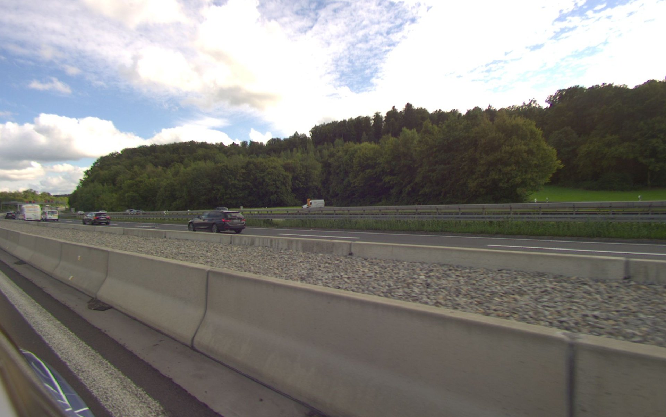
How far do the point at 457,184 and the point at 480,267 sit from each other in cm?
4441

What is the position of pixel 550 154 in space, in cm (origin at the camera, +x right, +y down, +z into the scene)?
(2390, -546, 3718)

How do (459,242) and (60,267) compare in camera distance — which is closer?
(60,267)

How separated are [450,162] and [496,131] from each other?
382 inches

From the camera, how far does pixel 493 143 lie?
124ft

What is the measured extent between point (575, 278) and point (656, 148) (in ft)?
340

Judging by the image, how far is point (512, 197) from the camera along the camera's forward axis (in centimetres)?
3828

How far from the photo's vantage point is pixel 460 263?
449 centimetres

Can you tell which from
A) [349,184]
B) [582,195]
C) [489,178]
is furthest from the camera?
[582,195]

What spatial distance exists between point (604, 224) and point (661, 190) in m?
89.7

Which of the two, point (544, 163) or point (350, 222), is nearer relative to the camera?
point (350, 222)

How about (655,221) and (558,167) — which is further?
(558,167)

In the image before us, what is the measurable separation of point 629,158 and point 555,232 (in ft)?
289

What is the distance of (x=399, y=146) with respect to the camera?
171ft

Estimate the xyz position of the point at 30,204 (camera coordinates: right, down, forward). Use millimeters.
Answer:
(-40010, -353, 46523)

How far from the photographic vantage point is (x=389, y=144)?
179 ft

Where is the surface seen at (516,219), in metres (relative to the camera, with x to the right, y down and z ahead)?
(9.42, 0.60, 17.26)

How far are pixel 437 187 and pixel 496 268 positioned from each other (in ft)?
142

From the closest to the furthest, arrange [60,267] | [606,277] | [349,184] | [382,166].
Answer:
[606,277]
[60,267]
[382,166]
[349,184]

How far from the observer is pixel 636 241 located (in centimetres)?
1391

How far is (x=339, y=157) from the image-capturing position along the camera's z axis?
65924mm

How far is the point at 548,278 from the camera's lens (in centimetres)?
357

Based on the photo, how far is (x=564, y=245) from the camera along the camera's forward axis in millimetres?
12483
